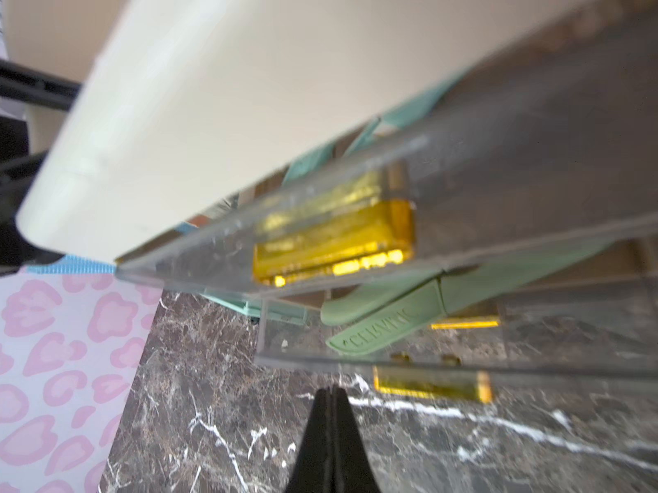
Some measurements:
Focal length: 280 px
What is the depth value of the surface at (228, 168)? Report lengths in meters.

0.057

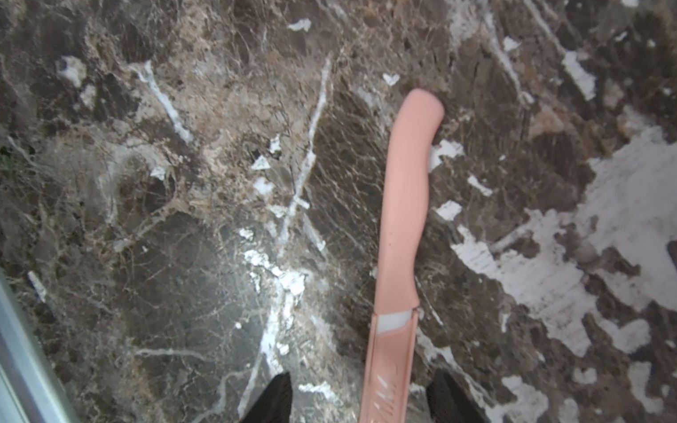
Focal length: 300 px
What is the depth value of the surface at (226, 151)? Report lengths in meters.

0.143

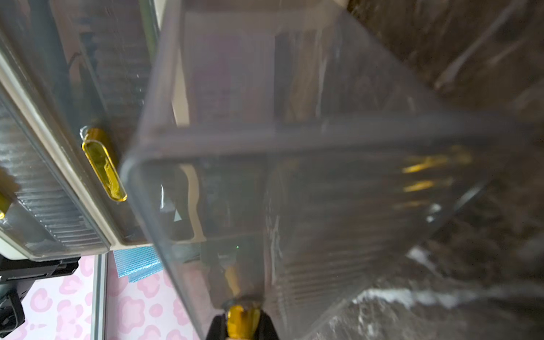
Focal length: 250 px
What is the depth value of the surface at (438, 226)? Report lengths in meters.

0.085

